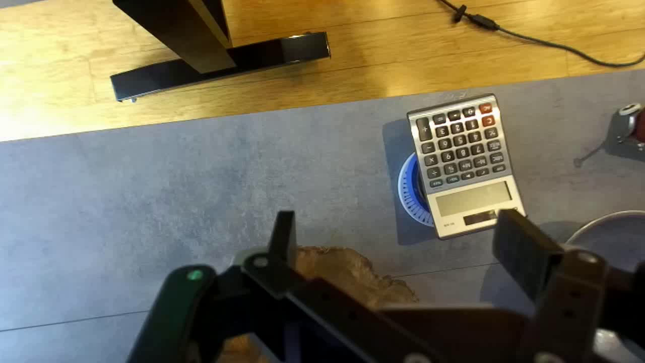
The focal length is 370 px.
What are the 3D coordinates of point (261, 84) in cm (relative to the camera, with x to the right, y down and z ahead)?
(-21.1, -32.7, 121.4)

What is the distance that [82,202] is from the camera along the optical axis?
0.45m

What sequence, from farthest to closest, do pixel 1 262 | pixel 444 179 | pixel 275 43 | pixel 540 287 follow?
pixel 275 43, pixel 1 262, pixel 444 179, pixel 540 287

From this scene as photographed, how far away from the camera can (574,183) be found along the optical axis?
0.47m

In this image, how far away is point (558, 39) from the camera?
121.4cm

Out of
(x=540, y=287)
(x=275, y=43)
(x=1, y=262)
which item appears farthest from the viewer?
(x=275, y=43)

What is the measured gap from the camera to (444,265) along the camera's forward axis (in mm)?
467

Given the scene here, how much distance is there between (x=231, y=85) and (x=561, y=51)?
109.4cm

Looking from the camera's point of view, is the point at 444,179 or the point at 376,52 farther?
the point at 376,52

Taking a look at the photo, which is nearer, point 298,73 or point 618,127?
point 618,127

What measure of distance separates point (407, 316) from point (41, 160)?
1.649ft

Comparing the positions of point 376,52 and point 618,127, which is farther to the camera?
point 376,52

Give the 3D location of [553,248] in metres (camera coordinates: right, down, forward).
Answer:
(0.078, 0.022, 0.126)

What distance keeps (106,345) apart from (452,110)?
0.50 metres

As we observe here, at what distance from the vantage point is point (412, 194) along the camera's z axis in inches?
17.39

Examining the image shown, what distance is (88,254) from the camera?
0.45m

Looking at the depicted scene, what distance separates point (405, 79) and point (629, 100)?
0.80 m

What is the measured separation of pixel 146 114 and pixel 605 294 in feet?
4.37

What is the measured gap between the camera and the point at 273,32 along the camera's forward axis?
1197 millimetres

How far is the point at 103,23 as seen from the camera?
1.19 metres

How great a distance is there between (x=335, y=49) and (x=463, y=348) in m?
1.22

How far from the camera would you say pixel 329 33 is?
1202mm

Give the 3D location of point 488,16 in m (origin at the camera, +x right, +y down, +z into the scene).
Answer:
(0.530, -0.545, 1.205)
